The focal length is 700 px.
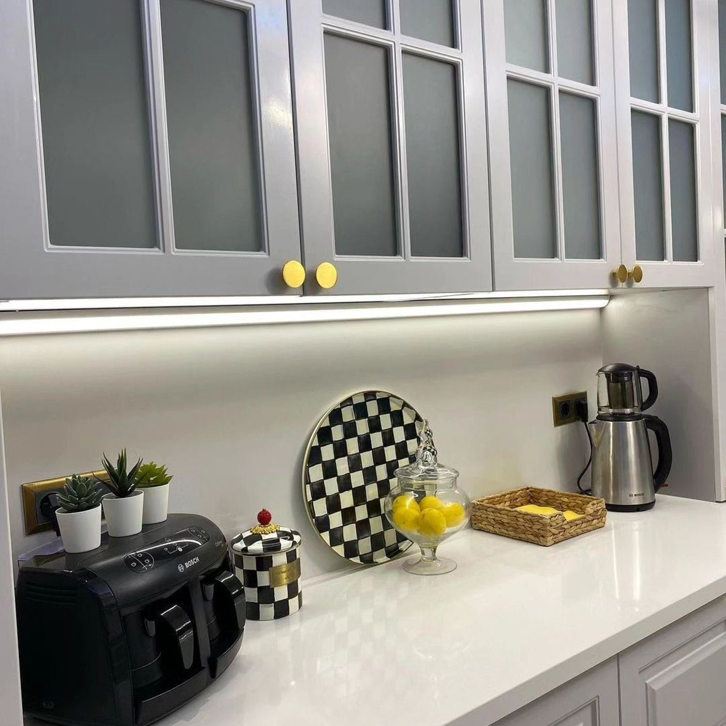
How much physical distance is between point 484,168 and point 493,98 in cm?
14

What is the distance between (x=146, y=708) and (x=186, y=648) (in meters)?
0.09

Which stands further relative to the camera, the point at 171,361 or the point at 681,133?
the point at 681,133

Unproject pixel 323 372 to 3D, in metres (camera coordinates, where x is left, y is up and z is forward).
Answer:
(0.09, -0.02, 1.55)

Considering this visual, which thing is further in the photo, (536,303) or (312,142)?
(536,303)

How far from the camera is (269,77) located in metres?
1.07

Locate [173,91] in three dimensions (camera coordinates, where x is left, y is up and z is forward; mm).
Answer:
(268, 384, 993)

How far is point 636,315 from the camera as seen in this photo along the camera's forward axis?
2064 millimetres

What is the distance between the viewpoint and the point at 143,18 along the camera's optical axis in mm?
957

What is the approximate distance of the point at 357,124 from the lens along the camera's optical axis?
1.21 meters

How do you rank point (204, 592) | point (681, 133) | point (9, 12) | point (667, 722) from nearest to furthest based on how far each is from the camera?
point (9, 12) → point (204, 592) → point (667, 722) → point (681, 133)

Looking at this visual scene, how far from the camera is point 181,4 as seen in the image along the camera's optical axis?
100 centimetres

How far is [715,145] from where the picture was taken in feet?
6.12

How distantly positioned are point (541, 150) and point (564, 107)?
0.13 m

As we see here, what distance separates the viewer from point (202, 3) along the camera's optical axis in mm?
1019

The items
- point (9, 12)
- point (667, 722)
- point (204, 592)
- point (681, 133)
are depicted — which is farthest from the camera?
point (681, 133)

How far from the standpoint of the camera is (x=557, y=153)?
1519 mm

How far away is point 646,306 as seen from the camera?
6.66ft

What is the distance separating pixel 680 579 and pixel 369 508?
65 centimetres

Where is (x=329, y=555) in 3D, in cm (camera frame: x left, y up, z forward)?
(7, -42, 154)

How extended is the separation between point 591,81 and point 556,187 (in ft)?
0.98

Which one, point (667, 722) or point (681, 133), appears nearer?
point (667, 722)

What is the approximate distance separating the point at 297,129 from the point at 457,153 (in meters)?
0.38
